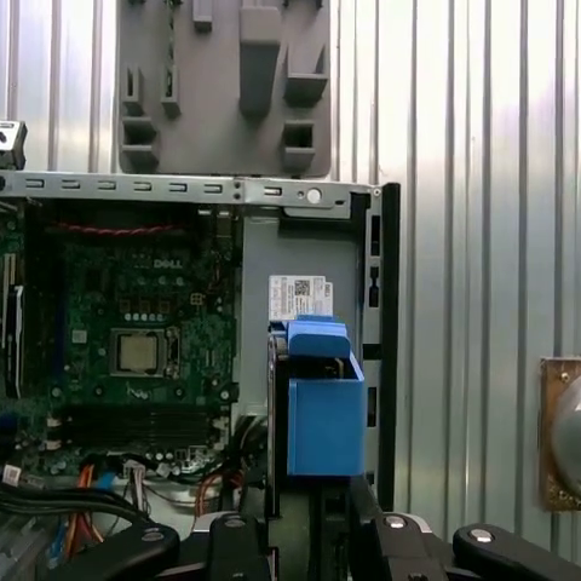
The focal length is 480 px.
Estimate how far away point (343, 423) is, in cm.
12.2
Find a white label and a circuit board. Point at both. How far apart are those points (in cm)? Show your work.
White label: pixel (294, 295), depth ~ 32.0 cm
Circuit board: pixel (103, 332), depth ~ 44.7 cm
Difference in the image plane ~ 17.8 cm
Depth difference = 44.7 - 32.0 = 12.7 cm
Distance = sqrt(difference in the image plane**2 + depth difference**2) = sqrt(17.8**2 + 12.7**2) = 21.9 cm
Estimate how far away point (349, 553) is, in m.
0.128
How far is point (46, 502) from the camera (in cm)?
37.5
